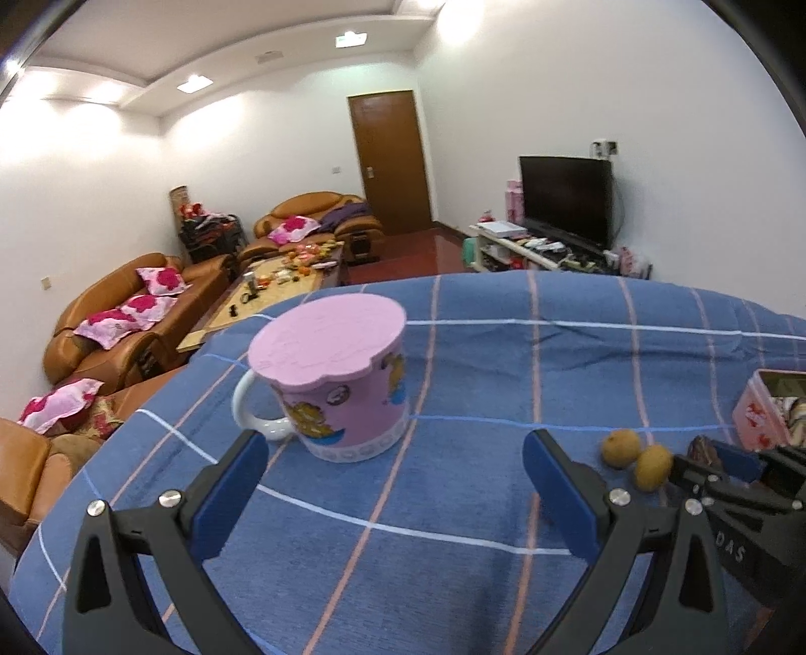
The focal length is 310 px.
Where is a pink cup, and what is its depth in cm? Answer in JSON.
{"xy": [331, 360], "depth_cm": 15.9}
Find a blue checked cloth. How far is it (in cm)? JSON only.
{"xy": [426, 546], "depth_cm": 13.6}
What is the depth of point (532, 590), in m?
0.10
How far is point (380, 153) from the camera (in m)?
3.54
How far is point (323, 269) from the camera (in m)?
1.73
